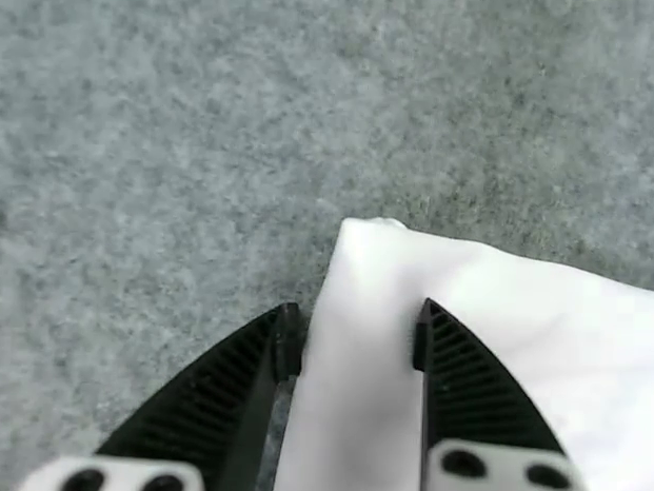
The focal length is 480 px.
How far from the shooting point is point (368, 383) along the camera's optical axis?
0.432 feet

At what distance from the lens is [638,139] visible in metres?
0.14

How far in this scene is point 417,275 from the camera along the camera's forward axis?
5.16 inches

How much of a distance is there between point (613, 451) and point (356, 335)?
90 millimetres

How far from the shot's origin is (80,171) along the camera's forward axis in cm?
11.3

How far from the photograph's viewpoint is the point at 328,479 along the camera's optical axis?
0.438 ft

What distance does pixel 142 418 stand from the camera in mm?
85

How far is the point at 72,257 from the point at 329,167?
0.07 meters

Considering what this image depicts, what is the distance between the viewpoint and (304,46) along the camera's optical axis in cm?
12.0

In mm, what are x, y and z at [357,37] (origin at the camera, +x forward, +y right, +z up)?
(123, 8, 53)

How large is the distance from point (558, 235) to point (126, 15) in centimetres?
12.9

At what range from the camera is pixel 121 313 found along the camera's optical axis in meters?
0.12

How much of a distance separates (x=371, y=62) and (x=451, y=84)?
0.91 inches

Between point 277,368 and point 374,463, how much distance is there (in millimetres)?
45

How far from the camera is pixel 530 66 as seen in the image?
0.13 m

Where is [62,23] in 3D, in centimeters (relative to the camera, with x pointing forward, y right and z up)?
(10.8, -6.0, 5.1)

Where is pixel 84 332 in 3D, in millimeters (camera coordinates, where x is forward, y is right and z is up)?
(119, -60, -22)

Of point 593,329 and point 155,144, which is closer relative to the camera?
point 155,144

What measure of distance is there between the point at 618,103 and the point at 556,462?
10.7 centimetres
